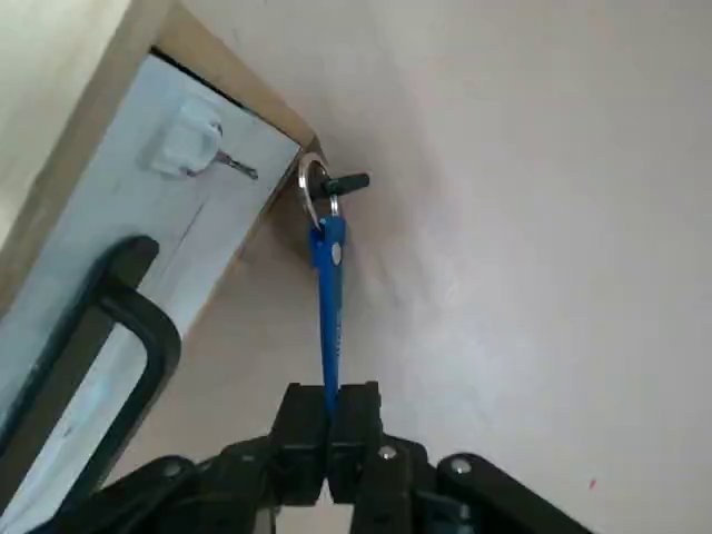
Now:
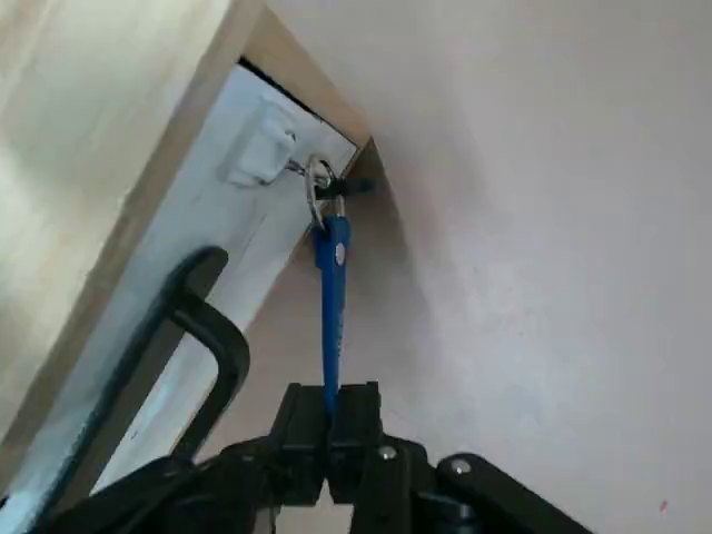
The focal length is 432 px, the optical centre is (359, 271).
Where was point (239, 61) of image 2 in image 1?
[151, 51]
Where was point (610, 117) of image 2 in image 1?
[538, 121]
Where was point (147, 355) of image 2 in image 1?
[73, 344]
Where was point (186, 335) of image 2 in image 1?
[117, 325]
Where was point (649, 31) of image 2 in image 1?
[569, 44]
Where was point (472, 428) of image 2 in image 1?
[417, 420]
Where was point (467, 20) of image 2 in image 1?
[405, 26]
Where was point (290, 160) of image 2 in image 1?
[219, 152]
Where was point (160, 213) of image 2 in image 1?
[77, 196]
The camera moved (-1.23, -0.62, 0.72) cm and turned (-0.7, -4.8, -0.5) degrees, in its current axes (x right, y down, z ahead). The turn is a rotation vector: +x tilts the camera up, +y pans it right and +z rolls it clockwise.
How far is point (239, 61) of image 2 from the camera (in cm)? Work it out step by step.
In image 1: (151, 51)
Lens distortion: small
Corrected for the turn = (151, 51) rotated by (0.7, 4.8, 0.5) degrees = (195, 51)
Shift in x = 195 - 239 = -44 px
Pixels from centre = 195 - 359 = -164 px
Depth = (focal length × move right - pixels from centre × move ahead) / shift = (432 × (-1.23) - (-164) × 0.72) / (-44) = (-531.36 - (-118.08)) / (-44) = -413.28 / (-44) = 9.4 cm
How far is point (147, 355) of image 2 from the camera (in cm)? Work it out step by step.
In image 1: (73, 344)
Lens distortion: small
Corrected for the turn = (73, 344) rotated by (0.7, 4.8, 0.5) degrees = (122, 333)
Shift in x = 122 - 147 = -25 px
Pixels from centre = 122 - 359 = -237 px
Depth = (focal length × move right - pixels from centre × move ahead) / shift = (432 × (-1.23) - (-237) × 0.72) / (-25) = (-531.36 - (-170.64)) / (-25) = -360.72 / (-25) = 14.4 cm
